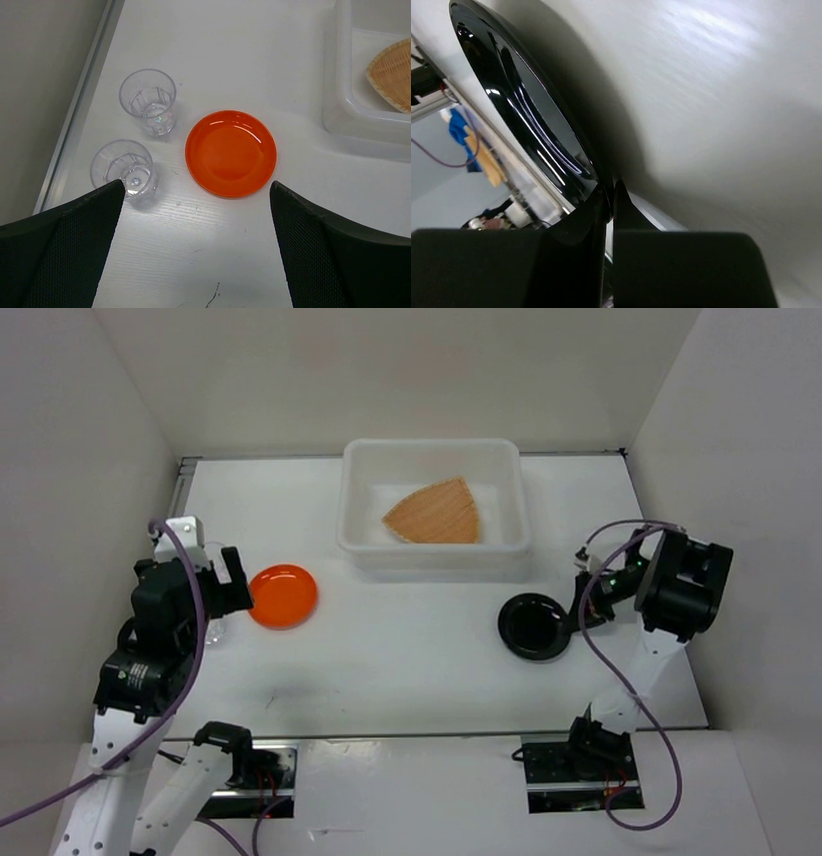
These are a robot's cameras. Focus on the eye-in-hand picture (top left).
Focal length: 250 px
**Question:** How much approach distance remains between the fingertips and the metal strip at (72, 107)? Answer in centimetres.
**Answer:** around 27.7 centimeters

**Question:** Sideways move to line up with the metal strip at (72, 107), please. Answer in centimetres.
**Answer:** 24.1 centimeters to the left

